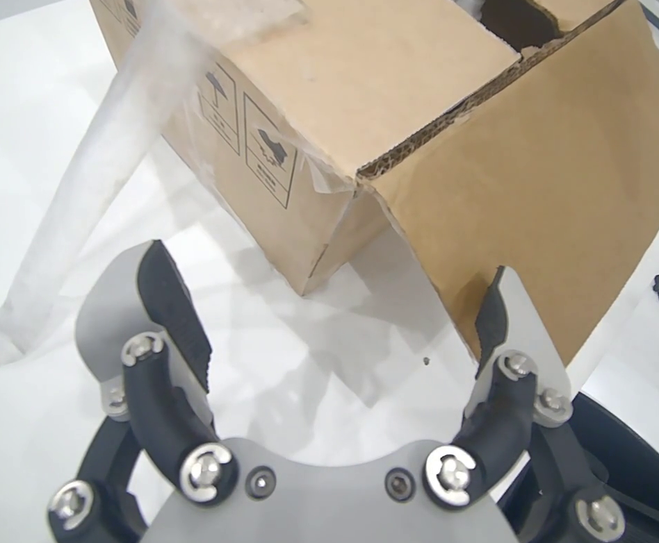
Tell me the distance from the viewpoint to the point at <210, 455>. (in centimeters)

6.3 cm.

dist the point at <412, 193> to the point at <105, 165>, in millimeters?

137 mm.

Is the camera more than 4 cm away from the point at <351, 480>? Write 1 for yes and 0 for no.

1

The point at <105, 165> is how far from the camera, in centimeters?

14.5 cm.

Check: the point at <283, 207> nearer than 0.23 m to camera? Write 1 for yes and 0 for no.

1

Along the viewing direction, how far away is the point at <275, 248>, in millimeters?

223 mm.

